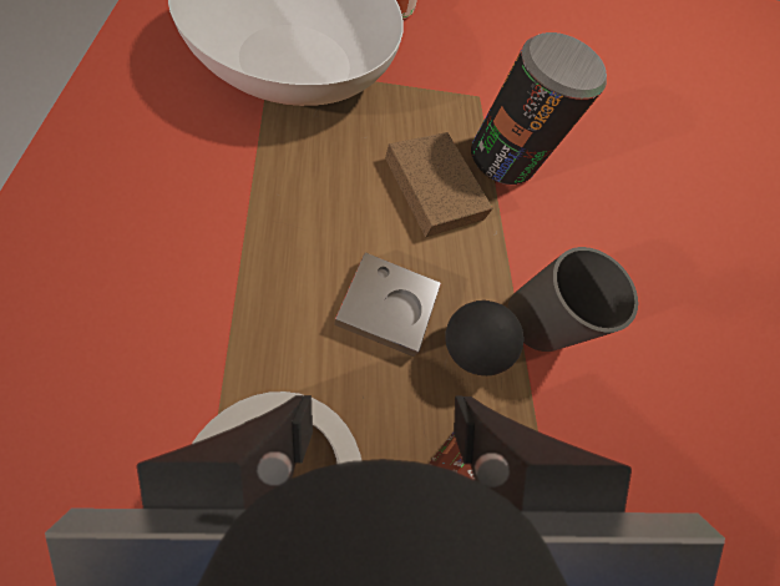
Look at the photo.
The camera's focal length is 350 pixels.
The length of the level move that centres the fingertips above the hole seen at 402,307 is 10 centimeters.
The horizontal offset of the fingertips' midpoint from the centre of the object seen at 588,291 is 19 centimeters.
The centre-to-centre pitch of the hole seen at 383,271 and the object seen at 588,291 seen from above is 15 centimeters.
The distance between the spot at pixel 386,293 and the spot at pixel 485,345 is 9 centimeters.
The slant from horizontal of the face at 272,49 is 0°.
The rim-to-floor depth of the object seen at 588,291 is 7 centimeters.
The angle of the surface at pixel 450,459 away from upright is 0°.
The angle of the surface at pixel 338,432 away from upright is 90°.
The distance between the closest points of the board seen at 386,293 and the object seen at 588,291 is 7 centimeters.
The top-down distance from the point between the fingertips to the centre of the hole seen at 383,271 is 12 centimeters.
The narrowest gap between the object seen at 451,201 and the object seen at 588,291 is 7 centimeters.
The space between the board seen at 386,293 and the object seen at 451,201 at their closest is 5 centimeters.
